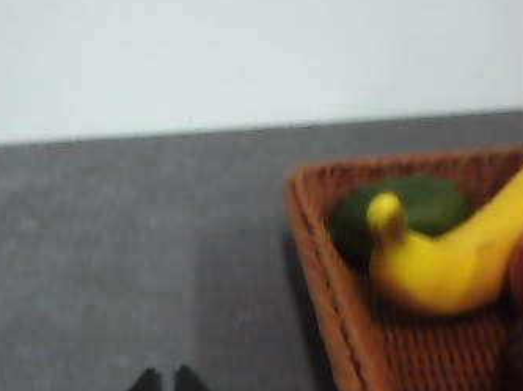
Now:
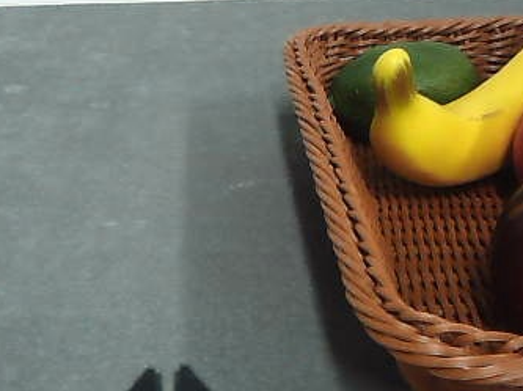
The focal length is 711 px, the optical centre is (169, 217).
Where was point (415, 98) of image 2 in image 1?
[408, 237]
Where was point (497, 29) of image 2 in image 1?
[485, 160]
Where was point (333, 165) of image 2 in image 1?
[335, 305]
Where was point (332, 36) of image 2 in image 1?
[328, 172]
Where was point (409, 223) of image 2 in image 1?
[415, 354]
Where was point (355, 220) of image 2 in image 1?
[358, 364]
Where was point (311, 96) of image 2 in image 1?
[311, 233]
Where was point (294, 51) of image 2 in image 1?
[293, 187]
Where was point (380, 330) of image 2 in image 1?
out of view
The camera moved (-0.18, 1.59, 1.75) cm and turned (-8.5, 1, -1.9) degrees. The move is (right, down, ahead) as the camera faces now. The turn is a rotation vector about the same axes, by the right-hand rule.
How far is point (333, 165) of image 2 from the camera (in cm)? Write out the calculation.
Match in image 1: (335, 305)
Lens distortion: small
Corrected for the turn = (335, 305) rotated by (8.5, -1, 1.9) degrees = (319, 204)
Disparity in y = 204 - 165 = 39 px
Pixels from centre = 204 - 217 = -13 px
Depth = (focal length × move down - pixels from centre × move ahead) / disparity = (711 × 1.59 - (-13) × 1.75) / 39 = (1130.49 - (-22.75)) / 39 = 1153.24 / 39 = 29.6 cm
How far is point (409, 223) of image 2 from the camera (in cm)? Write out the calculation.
Match in image 1: (415, 354)
Lens distortion: small
Corrected for the turn = (415, 354) rotated by (8.5, -1, 1.9) degrees = (394, 254)
Disparity in y = 254 - 223 = 31 px
Pixels from centre = 254 - 217 = 37 px
Depth = (focal length × move down - pixels from centre × move ahead) / disparity = (711 × 1.59 - 37 × 1.75) / 31 = (1130.49 - 64.75) / 31 = 1065.74 / 31 = 34.4 cm
